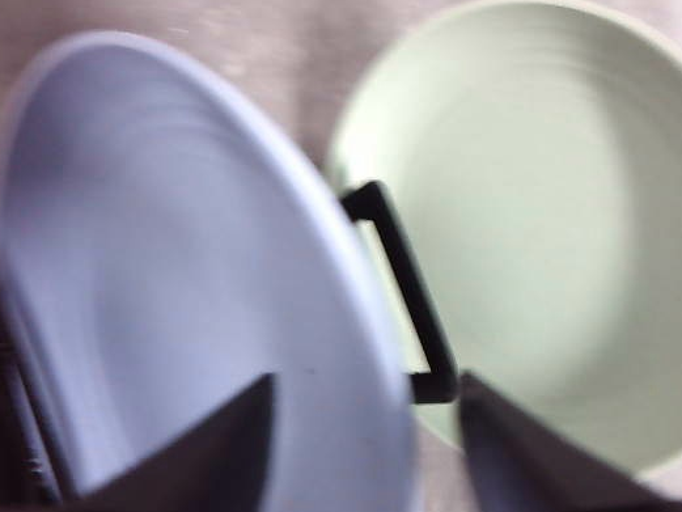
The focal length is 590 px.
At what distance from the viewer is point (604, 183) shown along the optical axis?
241 millimetres

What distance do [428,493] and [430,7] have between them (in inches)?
12.32

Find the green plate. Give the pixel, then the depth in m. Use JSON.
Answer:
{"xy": [566, 218], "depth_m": 0.251}

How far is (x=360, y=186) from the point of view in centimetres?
27.2

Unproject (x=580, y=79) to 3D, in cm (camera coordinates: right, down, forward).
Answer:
(9.3, -6.9, 23.1)

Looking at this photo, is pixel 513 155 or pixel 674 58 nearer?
pixel 674 58

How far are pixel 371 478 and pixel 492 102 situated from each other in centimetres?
17.5

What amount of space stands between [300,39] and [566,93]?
0.178m

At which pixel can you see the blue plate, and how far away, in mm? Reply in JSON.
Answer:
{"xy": [187, 295], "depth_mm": 187}

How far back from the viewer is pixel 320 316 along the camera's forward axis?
0.478ft

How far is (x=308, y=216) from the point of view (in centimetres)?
13.3

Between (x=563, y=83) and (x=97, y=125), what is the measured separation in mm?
172

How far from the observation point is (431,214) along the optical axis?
0.282 metres

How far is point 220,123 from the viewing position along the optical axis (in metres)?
0.154

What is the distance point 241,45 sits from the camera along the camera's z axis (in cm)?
34.1

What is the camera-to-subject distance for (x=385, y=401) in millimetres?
126

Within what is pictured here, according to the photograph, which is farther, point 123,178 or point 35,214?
point 35,214

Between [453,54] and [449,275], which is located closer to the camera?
[453,54]

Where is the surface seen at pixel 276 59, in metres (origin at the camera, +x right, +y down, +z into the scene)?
(-0.037, -0.113, 0.348)
